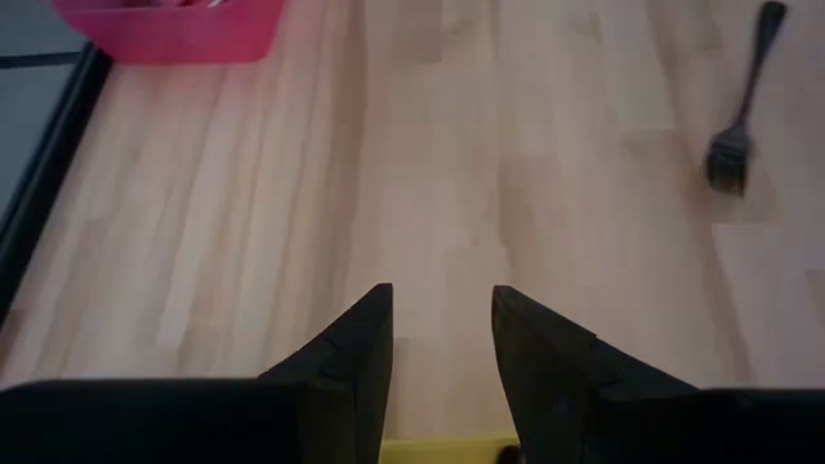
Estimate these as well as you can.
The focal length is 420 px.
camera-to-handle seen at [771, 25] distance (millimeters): 341
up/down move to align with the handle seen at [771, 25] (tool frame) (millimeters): 102 up
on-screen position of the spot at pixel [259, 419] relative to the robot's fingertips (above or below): below
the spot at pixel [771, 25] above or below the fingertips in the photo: above
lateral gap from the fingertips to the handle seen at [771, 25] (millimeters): 283 right
